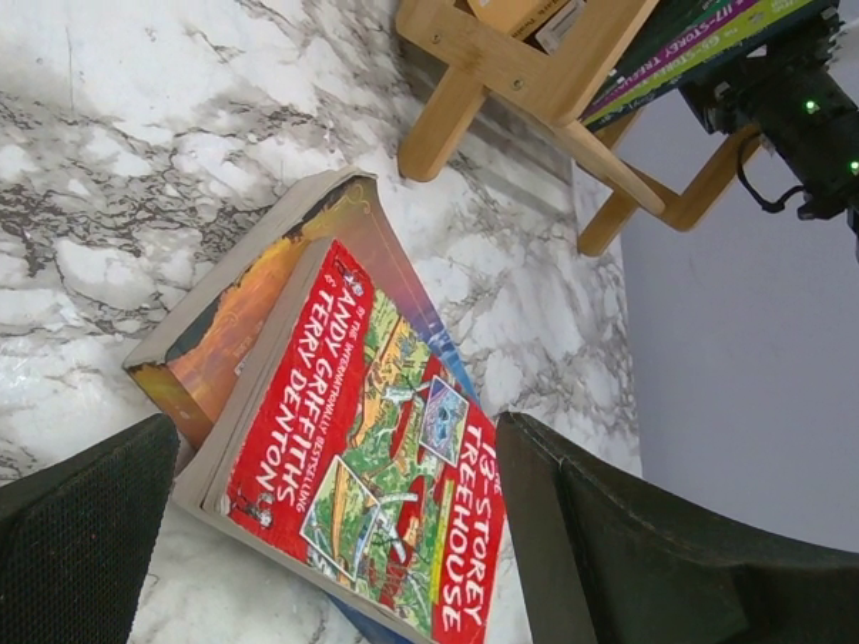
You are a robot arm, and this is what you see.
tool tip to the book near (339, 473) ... 11.5 cm
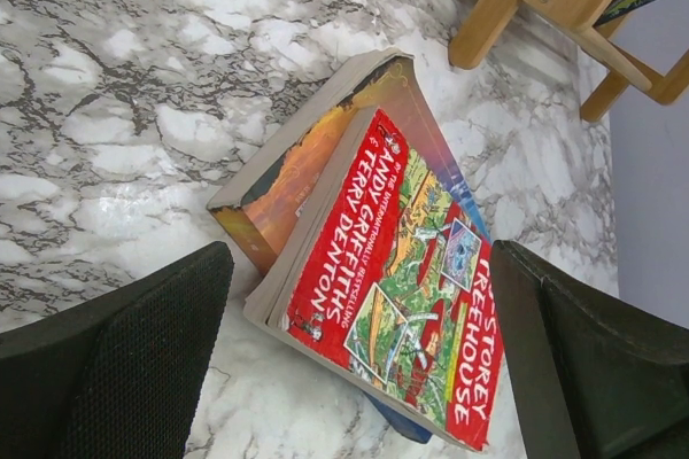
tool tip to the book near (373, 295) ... 11.5 cm
